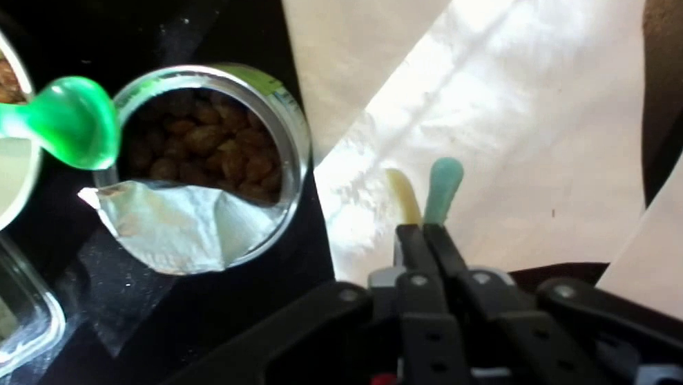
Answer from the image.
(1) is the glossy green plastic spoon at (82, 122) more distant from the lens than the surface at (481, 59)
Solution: no
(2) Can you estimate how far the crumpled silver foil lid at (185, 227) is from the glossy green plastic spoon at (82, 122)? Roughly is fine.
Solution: around 5 centimetres
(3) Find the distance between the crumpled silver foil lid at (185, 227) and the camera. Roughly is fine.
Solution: around 20 centimetres
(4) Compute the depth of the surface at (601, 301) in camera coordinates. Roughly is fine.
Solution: around 12 centimetres
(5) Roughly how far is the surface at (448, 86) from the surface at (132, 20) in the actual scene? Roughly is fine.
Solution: around 16 centimetres
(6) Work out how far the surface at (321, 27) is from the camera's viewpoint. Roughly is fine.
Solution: around 25 centimetres
